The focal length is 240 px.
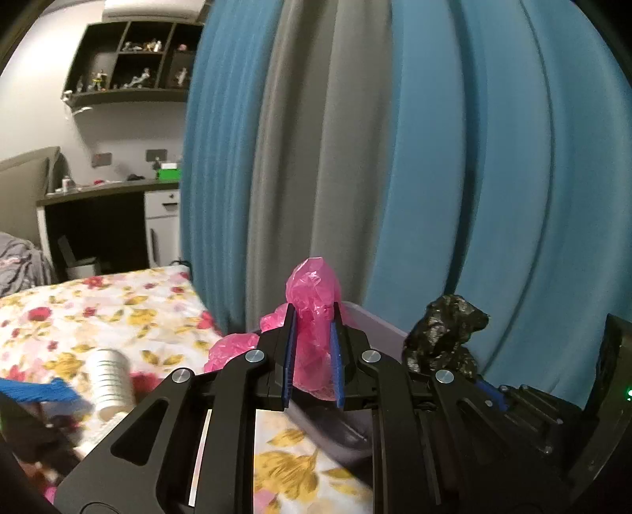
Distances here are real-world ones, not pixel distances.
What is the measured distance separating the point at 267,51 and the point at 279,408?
2.071ft

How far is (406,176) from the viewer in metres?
0.320

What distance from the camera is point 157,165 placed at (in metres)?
1.423

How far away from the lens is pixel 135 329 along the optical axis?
315 mm

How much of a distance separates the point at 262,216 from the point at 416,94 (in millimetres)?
350

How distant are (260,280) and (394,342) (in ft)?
0.971

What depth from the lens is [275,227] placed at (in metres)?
0.465

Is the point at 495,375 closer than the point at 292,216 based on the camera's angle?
Yes

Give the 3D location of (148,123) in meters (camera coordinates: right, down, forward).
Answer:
(-1.250, -0.968, 1.296)

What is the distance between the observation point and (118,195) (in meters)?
1.020

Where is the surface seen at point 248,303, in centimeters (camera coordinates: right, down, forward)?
(-16.9, 13.3, 59.3)

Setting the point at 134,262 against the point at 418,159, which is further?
the point at 134,262

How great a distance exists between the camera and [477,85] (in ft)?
0.716

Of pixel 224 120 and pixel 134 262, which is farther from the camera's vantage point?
pixel 134 262

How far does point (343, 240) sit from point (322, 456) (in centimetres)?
33.3

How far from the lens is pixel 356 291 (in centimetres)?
45.0

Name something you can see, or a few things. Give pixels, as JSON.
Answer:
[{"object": "bed", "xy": [79, 316]}]

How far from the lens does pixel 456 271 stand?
30.7 centimetres
